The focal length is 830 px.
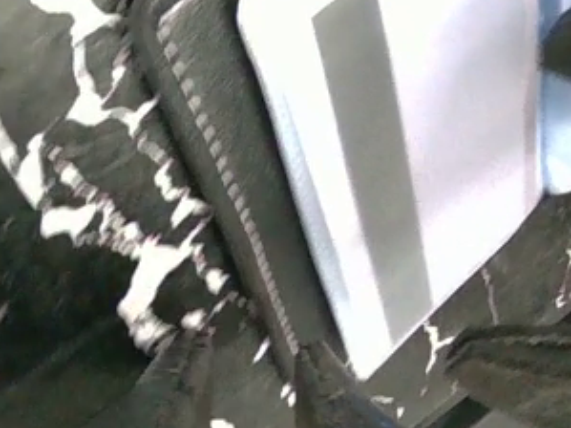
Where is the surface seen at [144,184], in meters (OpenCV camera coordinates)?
(-0.021, -0.004, 0.122)

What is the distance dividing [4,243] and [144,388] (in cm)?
2.8

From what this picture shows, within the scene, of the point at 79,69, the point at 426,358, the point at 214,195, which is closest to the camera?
the point at 79,69

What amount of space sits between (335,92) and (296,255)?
34 millimetres

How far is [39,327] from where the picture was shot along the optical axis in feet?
0.40

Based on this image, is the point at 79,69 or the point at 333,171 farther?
the point at 333,171

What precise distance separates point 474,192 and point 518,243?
4.7cm

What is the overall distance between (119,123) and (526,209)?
11.0 cm

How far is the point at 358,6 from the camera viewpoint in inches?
4.91

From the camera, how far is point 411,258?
16.9 centimetres

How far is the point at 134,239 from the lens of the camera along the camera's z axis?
0.13 m

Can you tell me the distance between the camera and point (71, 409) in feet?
0.45

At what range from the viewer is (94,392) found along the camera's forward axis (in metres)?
0.14

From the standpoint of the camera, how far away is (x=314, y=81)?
126mm

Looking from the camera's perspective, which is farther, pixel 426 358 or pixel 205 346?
pixel 426 358

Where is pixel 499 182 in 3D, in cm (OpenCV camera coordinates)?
(4.5, -0.6, 17.6)

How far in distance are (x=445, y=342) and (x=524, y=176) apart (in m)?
0.05

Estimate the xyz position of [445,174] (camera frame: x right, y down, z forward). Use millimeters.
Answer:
(31, -7, 162)

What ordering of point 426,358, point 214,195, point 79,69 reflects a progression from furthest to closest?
point 426,358
point 214,195
point 79,69

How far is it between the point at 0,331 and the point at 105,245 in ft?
0.07

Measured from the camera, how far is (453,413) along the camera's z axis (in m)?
0.26

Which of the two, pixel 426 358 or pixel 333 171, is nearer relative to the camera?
pixel 333 171

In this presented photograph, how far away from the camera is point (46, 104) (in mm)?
105
